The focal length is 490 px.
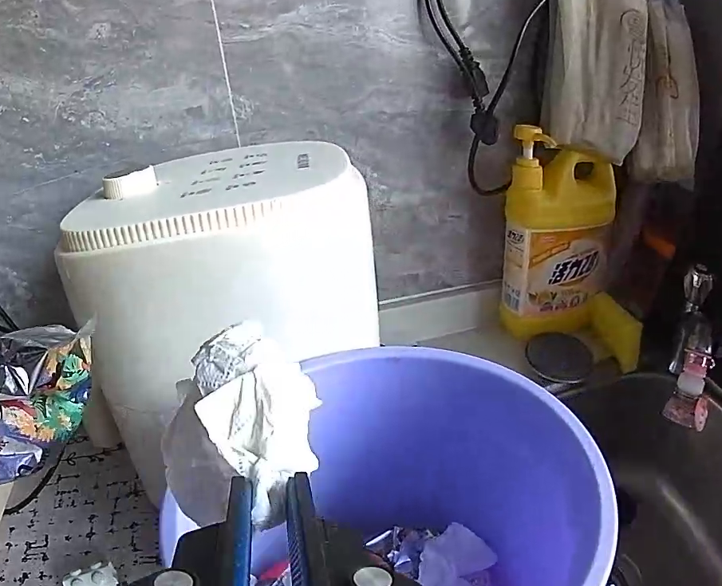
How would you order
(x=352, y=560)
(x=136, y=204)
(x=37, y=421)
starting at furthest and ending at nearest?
(x=136, y=204) > (x=37, y=421) > (x=352, y=560)

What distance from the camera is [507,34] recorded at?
47.1cm

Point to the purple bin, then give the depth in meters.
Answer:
[461, 453], 0.276 meters

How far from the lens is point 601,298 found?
0.549m

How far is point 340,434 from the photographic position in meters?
0.281

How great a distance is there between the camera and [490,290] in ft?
1.930

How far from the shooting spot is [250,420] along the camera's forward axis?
11.8 centimetres

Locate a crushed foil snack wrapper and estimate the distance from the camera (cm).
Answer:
(18, 409), 14.4 cm

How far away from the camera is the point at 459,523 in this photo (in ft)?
0.939

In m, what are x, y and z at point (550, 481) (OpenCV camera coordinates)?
(0.099, 0.089, 0.219)

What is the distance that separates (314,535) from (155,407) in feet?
0.740

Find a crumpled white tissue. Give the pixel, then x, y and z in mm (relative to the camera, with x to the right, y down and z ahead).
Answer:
(242, 421), at (-30, 32, 118)

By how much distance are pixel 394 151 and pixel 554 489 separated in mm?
372

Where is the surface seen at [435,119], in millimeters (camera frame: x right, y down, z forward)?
(84, -184, 494)

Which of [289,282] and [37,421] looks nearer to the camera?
[37,421]

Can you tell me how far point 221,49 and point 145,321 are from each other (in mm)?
288

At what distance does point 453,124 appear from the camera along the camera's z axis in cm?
50.2

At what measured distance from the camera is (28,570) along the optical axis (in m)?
0.291

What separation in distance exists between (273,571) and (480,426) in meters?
0.148

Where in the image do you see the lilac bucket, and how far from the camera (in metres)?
[485, 421], 0.261 metres

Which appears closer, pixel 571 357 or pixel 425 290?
pixel 571 357
